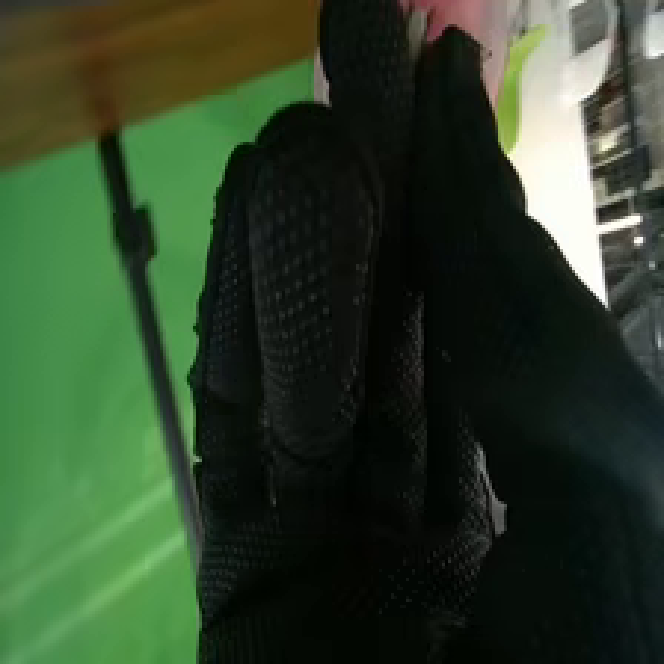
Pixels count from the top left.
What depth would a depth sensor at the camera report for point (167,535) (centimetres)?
113 cm
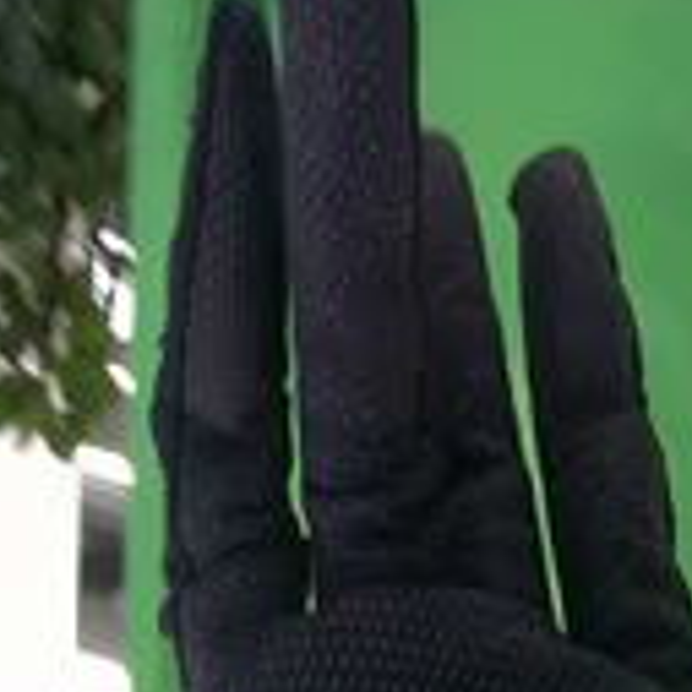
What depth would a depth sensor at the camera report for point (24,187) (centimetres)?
274 cm
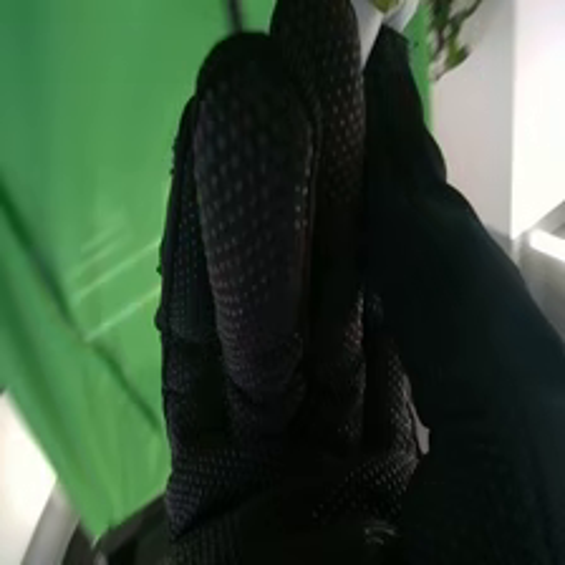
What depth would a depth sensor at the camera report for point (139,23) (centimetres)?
98 cm
